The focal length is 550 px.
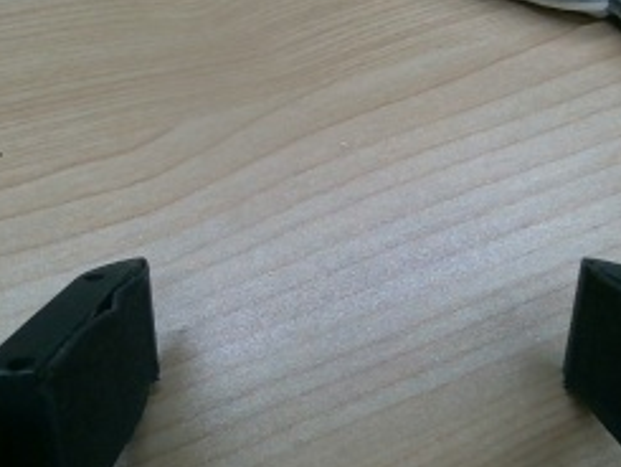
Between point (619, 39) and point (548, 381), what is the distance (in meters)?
0.101

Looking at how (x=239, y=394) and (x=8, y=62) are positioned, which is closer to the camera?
(x=239, y=394)

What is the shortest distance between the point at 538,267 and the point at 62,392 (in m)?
0.093

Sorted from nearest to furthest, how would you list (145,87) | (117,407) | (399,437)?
(117,407)
(399,437)
(145,87)

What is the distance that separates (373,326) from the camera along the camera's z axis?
108 millimetres

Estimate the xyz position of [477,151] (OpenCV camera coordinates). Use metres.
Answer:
(0.039, -0.019, 0.130)

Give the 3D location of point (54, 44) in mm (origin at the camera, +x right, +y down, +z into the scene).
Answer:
(-69, -51, 150)

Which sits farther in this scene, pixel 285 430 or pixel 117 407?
pixel 285 430

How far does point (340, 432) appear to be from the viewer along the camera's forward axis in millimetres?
97

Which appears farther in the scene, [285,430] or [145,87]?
[145,87]

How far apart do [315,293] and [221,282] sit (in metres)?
0.019

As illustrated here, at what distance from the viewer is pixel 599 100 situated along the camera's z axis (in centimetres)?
13.8

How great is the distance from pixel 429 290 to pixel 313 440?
0.124 ft

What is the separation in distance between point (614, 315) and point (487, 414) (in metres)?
0.031

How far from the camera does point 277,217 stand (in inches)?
4.76

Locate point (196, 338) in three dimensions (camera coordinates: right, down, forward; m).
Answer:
(-0.022, 0.021, 0.106)

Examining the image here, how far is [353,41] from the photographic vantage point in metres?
0.150

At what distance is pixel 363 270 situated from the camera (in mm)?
114

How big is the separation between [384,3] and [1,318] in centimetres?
12.6

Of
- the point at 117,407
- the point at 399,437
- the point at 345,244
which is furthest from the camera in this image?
the point at 345,244

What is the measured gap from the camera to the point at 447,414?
9.9 centimetres

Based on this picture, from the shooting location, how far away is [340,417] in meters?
0.098

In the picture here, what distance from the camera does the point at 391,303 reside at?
0.361ft
